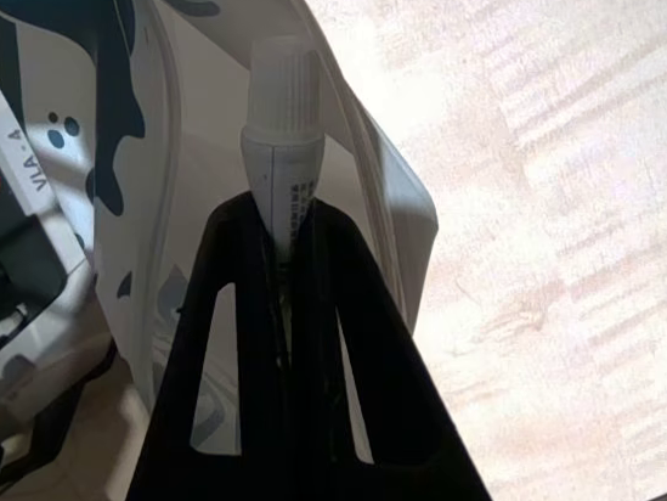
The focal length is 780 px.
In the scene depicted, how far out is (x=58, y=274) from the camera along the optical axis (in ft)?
2.559

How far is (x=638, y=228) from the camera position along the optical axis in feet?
0.931

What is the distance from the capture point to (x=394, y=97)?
25.9 centimetres

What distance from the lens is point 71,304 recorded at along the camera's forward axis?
30.72 inches

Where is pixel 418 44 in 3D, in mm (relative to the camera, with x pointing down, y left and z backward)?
(-66, -26, -257)

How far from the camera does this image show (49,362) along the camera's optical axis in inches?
31.26

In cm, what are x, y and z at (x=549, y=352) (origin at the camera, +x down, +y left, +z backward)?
(3.5, -7.4, -28.8)

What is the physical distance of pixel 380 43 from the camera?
0.255m

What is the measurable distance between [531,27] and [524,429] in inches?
5.47

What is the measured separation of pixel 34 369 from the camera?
0.792 m

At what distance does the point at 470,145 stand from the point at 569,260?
0.176 ft

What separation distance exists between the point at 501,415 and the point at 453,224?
2.85 inches

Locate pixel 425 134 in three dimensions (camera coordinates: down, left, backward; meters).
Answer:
(-0.038, -0.029, -0.264)

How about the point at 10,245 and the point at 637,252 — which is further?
the point at 10,245

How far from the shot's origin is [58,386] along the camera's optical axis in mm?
813

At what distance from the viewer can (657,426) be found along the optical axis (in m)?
0.302

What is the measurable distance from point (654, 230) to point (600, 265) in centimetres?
2.1

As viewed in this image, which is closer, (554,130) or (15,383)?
(554,130)

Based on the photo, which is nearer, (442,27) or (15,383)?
(442,27)

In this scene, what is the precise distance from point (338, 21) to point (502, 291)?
0.107 metres
